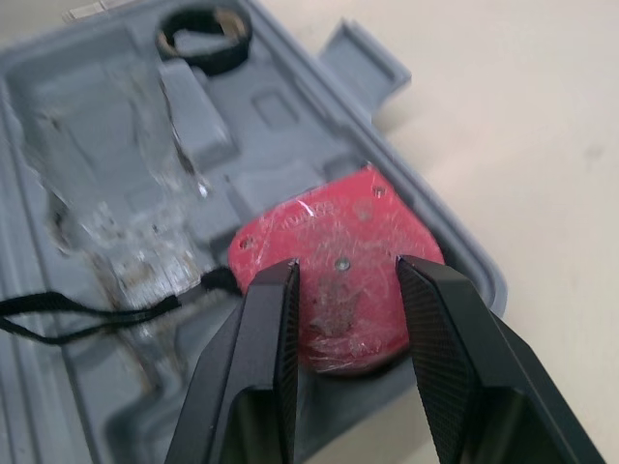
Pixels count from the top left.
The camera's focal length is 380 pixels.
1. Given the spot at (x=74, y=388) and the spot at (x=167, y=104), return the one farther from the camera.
The spot at (x=167, y=104)
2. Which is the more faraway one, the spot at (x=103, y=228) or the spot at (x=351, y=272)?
The spot at (x=103, y=228)
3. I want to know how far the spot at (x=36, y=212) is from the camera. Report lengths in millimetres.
135 mm
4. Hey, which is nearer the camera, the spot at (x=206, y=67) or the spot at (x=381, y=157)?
The spot at (x=381, y=157)
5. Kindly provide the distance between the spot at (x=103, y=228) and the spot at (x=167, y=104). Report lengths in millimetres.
60 mm
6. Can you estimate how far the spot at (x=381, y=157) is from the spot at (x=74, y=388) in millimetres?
121 mm
